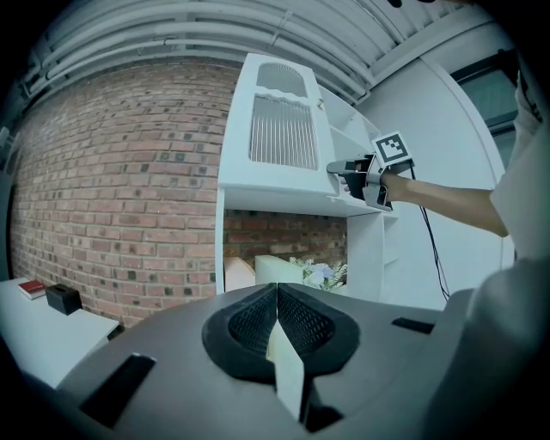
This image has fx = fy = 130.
Depth estimate for the surface at 266,101, please.
Options: 6.2 inches | 12.4 inches
12.4 inches

Am I right that the surface at 177,216 is closer to the camera than the door @ 278,128, or not?
Options: Yes | No
No

The surface at 292,266 is how far from the door @ 278,128?
Options: 8.8 inches | 25.3 inches | 14.9 inches
14.9 inches

Let me know the depth of the surface at 242,133.
Options: 5.3 inches | 10.7 inches
10.7 inches

